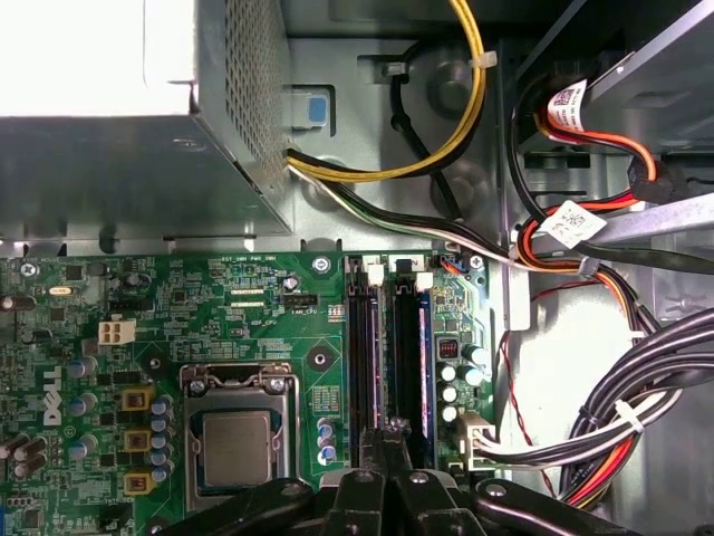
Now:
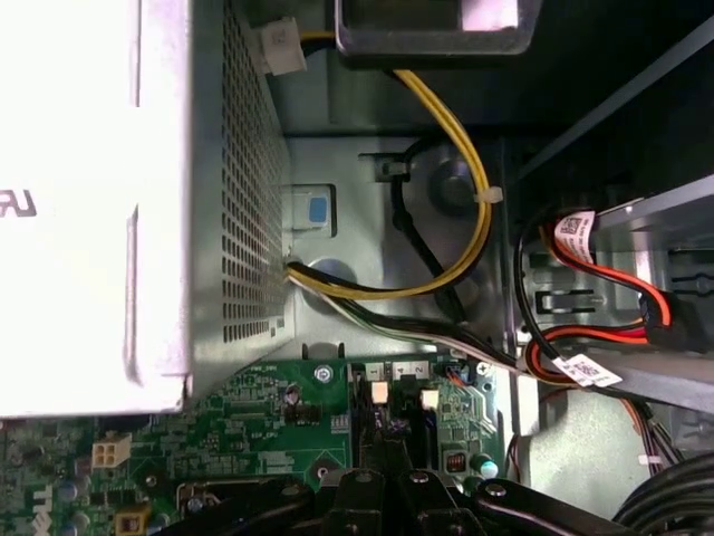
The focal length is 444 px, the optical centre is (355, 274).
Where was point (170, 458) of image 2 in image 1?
[173, 343]
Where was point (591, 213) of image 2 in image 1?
[584, 83]
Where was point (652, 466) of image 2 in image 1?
[634, 339]
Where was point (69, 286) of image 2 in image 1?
out of view
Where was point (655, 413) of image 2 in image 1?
[640, 295]
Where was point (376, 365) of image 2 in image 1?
[373, 257]
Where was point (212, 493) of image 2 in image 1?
[213, 375]
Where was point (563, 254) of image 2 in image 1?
[556, 128]
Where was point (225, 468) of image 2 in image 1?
[226, 353]
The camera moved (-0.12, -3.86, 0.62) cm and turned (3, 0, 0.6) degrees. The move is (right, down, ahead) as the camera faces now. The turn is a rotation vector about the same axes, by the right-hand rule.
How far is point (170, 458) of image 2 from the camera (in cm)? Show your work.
Match in image 1: (173, 343)
Lens distortion: small
Corrected for the turn = (173, 343) rotated by (-3, 0, -0.6) degrees = (172, 369)
Shift in y = 369 - 458 = -89 px
Pixels from centre = 369 - 274 = 95 px
Depth = (focal length * move down - pixels from centre * move ahead) / shift = (444 * (-3.86) - 95 * 0.62) / (-89) = (-1713.84 - 58.9) / (-89) = -1772.74 / (-89) = 19.9 cm
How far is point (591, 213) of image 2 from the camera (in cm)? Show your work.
Match in image 1: (584, 83)
Lens distortion: small
Corrected for the turn = (584, 83) rotated by (-3, 0, -0.6) degrees = (577, 108)
Shift in y = 108 - 213 = -105 px
Pixels from centre = 108 - 274 = -166 px
Depth = (focal length * move down - pixels from centre * move ahead) / shift = (444 * (-3.86) - (-166) * 0.62) / (-105) = (-1713.84 - (-102.92)) / (-105) = -1610.92 / (-105) = 15.3 cm
